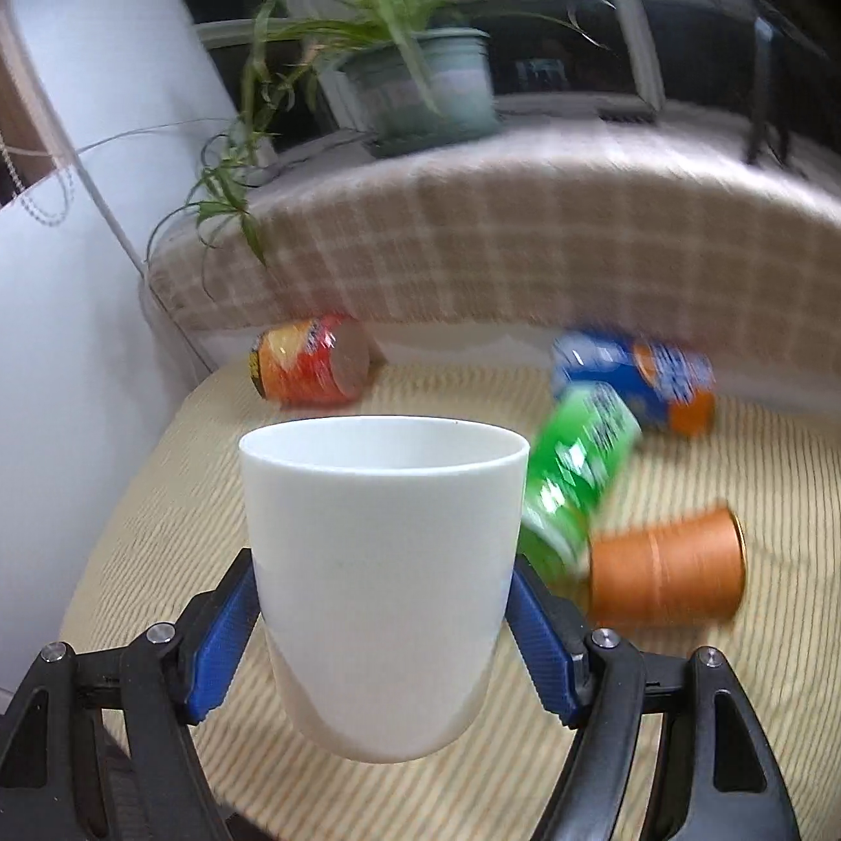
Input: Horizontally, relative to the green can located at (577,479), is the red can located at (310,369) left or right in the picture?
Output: left
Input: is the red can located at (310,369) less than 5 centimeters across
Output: no
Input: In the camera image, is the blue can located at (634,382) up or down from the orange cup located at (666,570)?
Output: up
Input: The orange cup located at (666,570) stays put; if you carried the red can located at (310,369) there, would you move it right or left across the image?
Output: right
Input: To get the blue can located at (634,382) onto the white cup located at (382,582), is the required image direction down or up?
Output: down
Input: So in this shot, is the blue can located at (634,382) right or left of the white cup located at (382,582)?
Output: right
